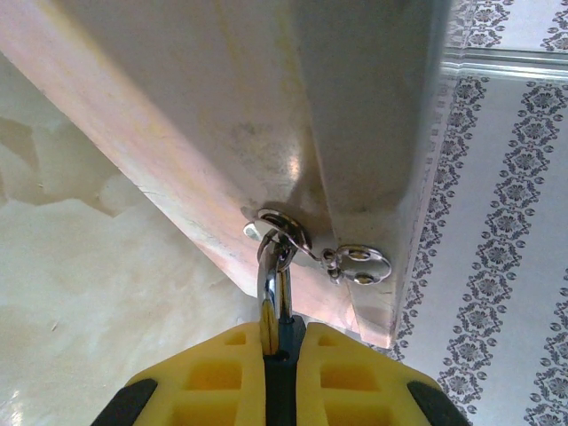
Q1. The point at (510, 92) from the point at (39, 143), distance? In centimeters, please. A rough figure will do. Digits only.
A1. 79

Q2. Depth estimate for the point at (39, 143), please. In centimeters, please. A rough figure will do. Digits only.
A2. 9

Q3. How far is the point at (389, 233) to the point at (32, 113)? In centimeters, please. A rough figure will do. Digits only.
A3. 9

Q4. I want the depth gap: how far behind the point at (274, 311) is the point at (516, 344)? In centimeters, please. A rough figure will do. Digits only.
A4. 50

Q5. depth of the point at (32, 113)
In centimeters, please. A rough figure will do. Digits only.
A5. 9

Q6. The point at (182, 326) — depth? In centimeters, please. A rough figure will do. Digits only.
A6. 17

Q7. How far away from the viewer does the point at (389, 233) sit? In centimeters, please. A rough figure will do. Digits only.
A7. 6

Q8. What distance separates the point at (510, 92) from the camera? In centimeters, please. A rough figure will do. Digits only.
A8. 66

